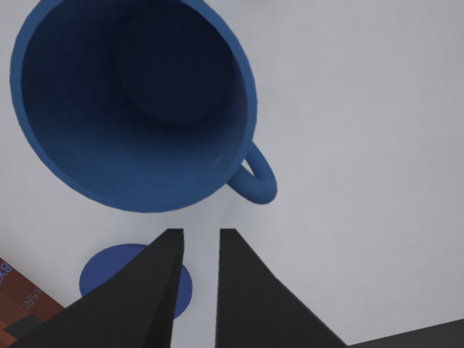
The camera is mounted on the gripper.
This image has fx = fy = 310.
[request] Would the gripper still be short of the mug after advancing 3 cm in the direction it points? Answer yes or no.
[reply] yes
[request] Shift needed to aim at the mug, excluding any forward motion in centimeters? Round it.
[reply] 4 cm to the left / 4 cm up
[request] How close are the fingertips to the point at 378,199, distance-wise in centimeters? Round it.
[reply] 16 cm
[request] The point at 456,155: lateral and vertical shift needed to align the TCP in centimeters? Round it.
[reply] 17 cm to the right / 0 cm up
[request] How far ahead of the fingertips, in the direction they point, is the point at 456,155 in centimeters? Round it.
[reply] 9 cm
